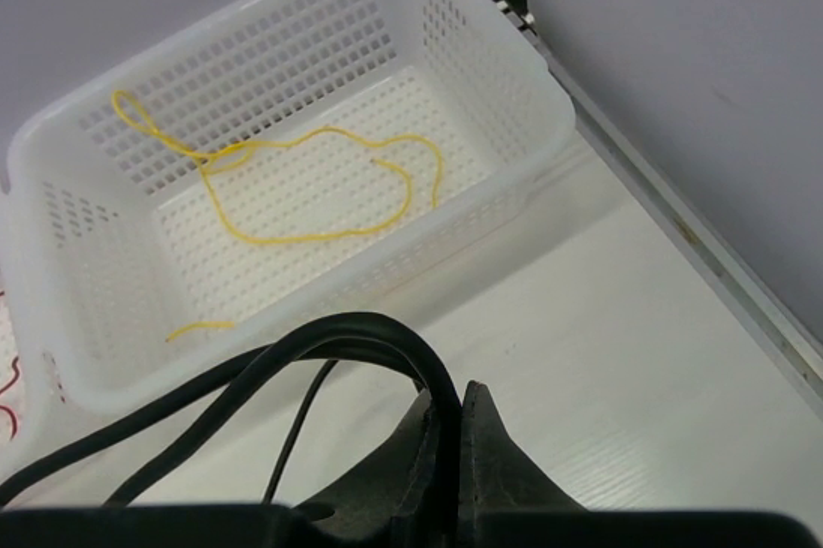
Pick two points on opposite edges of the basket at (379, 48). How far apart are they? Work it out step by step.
Actual size ~ 36.4 cm
Edge pixels: (16, 312), (517, 33)
Size in pixels = sqrt((517 - 16)**2 + (312 - 33)**2) = 573 px
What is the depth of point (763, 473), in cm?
35.8
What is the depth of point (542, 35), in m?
0.573
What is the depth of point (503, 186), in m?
0.345
